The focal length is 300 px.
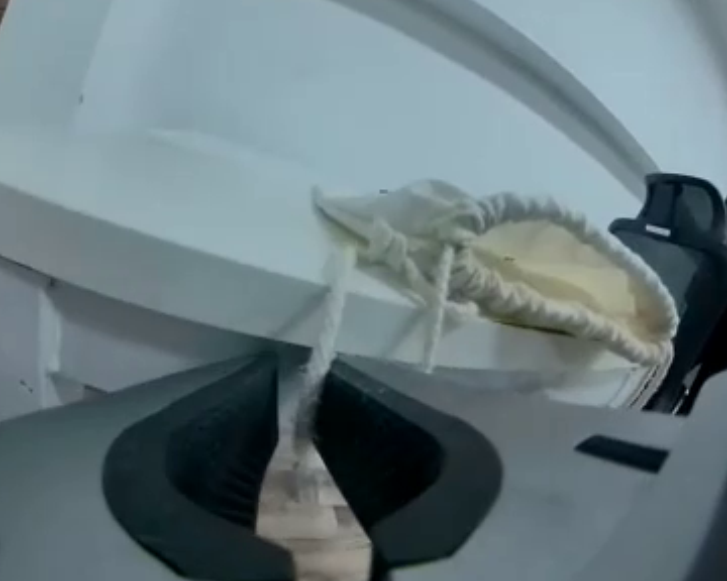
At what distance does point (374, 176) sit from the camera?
105.4 cm

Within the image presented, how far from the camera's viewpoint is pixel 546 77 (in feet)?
3.549

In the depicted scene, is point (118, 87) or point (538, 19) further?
point (538, 19)

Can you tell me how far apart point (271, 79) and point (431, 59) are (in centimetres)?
60.1

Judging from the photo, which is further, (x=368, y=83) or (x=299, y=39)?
(x=368, y=83)

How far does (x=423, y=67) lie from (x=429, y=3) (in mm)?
254

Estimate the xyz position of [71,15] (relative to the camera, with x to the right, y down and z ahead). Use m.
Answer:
(-0.779, -0.724, 0.357)

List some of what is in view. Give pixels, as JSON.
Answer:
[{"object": "tabletop", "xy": [87, 200]}, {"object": "bag", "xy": [554, 271]}]

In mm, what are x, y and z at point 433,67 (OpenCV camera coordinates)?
(299, -790, 942)

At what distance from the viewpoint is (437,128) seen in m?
1.049

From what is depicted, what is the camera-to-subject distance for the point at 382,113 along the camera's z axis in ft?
3.154

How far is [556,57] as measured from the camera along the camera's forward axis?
3.030ft

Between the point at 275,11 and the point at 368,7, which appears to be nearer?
the point at 275,11

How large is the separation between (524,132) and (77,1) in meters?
1.711

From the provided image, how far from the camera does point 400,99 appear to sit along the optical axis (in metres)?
0.959

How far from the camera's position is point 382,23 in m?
0.816

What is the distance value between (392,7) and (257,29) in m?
0.501

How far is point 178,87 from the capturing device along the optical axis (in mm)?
705
